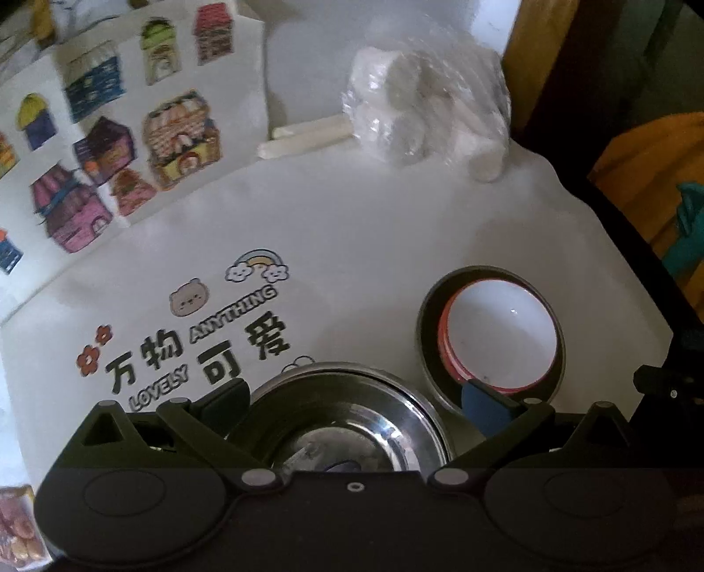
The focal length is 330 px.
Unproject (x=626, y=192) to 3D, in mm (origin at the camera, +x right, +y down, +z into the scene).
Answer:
(568, -229, 484)

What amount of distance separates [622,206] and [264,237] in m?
0.706

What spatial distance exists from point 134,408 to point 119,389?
2.6 centimetres

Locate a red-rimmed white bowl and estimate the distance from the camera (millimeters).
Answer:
(502, 335), 237 millimeters

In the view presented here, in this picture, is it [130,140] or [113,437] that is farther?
[130,140]

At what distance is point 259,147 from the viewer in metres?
0.350

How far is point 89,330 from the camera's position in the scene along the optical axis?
253mm

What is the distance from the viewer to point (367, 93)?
28.9cm

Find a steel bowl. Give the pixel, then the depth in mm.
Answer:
(342, 423), 237 mm

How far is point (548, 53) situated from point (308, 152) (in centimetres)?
37.1

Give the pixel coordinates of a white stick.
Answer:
(304, 137)

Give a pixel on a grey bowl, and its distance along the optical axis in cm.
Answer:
[426, 316], 23.4 cm

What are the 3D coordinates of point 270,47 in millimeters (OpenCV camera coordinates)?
(-87, -263, 255)

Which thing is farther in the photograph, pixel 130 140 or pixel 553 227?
pixel 553 227

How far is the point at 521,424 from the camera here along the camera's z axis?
0.262ft

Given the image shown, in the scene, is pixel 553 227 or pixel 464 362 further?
pixel 553 227

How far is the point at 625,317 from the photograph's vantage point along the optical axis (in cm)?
31.2

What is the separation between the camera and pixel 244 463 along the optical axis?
2.46 inches

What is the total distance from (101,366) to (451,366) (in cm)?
31.0

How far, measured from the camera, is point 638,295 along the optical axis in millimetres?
329

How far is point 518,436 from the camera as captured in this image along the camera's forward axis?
0.074 metres
